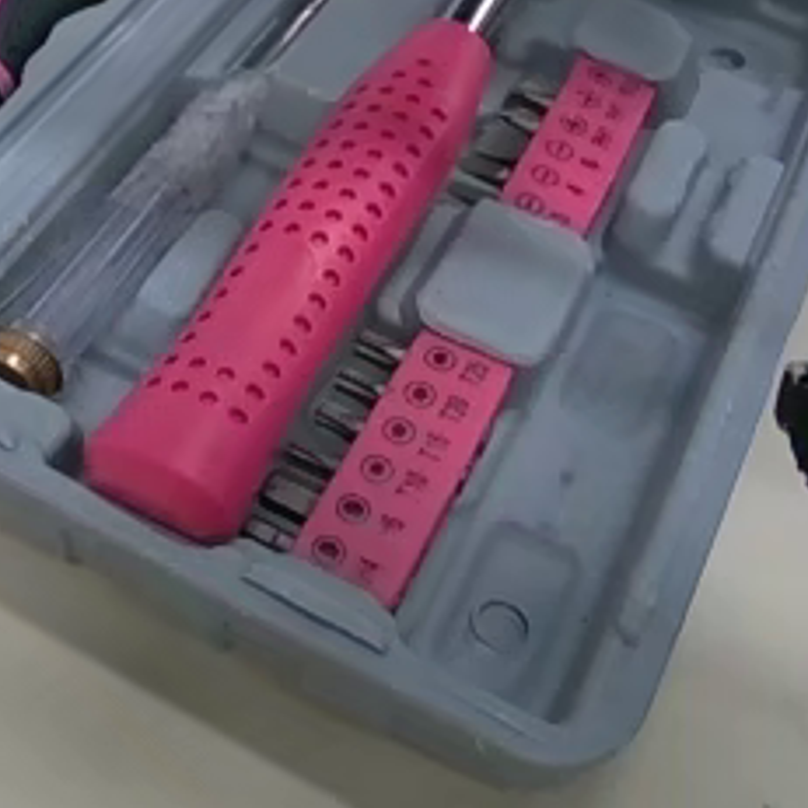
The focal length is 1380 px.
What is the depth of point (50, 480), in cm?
19.0
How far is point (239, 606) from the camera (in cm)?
18.0
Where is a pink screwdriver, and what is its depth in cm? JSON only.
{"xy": [190, 445], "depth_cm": 19.4}
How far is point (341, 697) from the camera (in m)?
0.181
